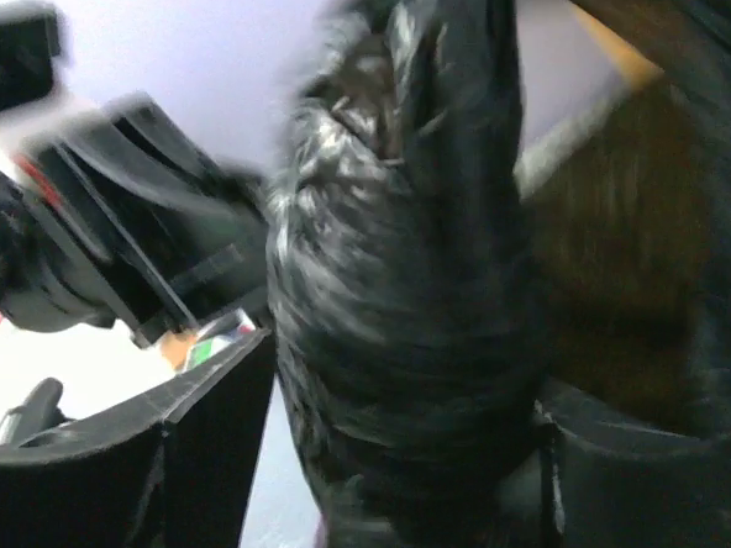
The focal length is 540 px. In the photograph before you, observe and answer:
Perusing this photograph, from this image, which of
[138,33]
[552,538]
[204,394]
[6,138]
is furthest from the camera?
[138,33]

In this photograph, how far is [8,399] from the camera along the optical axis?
2226mm

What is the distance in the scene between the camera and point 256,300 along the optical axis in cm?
23.7

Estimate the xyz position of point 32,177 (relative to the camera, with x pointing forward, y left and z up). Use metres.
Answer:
(0.219, 0.132, 0.039)

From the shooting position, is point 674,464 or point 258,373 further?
point 258,373

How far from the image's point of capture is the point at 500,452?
0.309 feet

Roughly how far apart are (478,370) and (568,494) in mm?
27

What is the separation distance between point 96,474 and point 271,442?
0.776 m

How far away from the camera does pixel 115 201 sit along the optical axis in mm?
229

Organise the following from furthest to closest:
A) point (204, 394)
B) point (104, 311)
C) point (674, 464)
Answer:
1. point (104, 311)
2. point (204, 394)
3. point (674, 464)

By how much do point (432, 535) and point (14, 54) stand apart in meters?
0.236

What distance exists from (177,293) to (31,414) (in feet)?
6.997

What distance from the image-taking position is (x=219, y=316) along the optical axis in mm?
243

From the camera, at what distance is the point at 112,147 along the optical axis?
225 millimetres

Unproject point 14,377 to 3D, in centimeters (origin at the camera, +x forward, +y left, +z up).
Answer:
(236.4, 150.5, -44.3)

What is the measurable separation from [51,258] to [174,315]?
72mm

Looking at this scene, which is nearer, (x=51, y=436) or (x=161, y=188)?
(x=51, y=436)

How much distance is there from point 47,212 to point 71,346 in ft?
8.163

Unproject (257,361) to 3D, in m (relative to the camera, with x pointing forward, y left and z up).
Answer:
(0.137, 0.027, -0.022)

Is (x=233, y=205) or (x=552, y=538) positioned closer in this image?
(x=552, y=538)

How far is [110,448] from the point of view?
69mm

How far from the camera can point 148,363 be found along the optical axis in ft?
8.234

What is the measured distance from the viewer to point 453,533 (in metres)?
0.098
